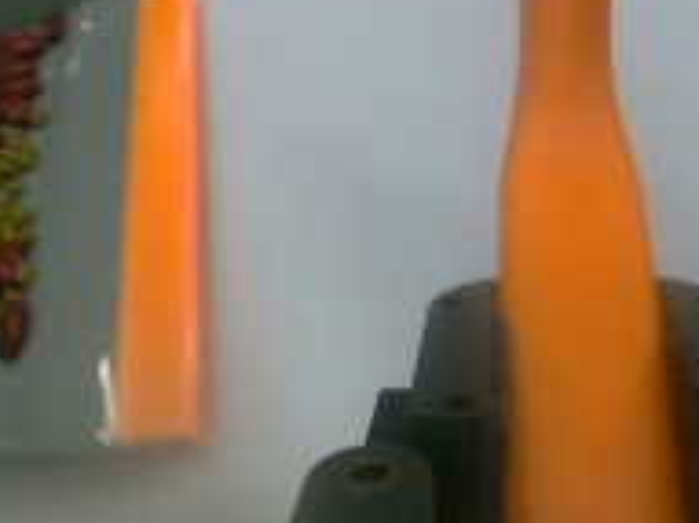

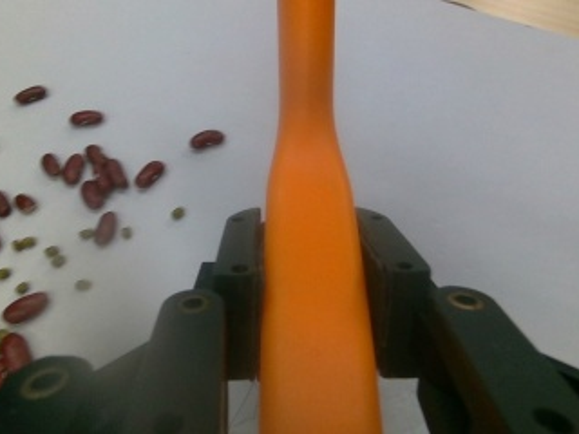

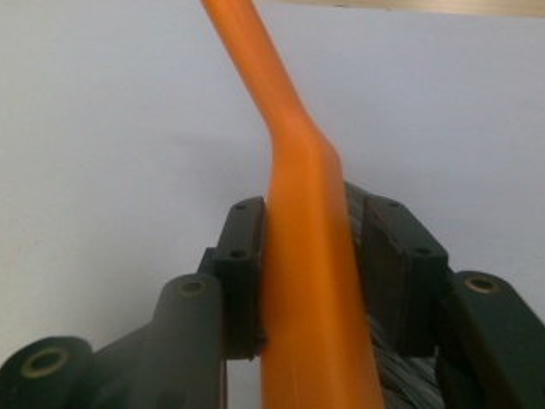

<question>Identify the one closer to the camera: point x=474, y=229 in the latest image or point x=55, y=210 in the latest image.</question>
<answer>point x=474, y=229 in the latest image</answer>
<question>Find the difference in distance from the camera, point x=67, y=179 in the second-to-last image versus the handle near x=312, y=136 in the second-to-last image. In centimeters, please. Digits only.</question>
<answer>8.5</answer>
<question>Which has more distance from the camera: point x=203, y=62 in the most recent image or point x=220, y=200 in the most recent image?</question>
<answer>point x=203, y=62 in the most recent image</answer>
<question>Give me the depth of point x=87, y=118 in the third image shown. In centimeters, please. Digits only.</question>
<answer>23.8</answer>
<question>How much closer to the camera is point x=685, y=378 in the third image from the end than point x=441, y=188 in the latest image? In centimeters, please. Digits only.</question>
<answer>9.7</answer>
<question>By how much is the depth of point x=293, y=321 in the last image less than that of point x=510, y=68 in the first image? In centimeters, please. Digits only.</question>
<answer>16.5</answer>
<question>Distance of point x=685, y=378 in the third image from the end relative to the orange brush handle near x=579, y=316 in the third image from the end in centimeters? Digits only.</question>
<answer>1.8</answer>
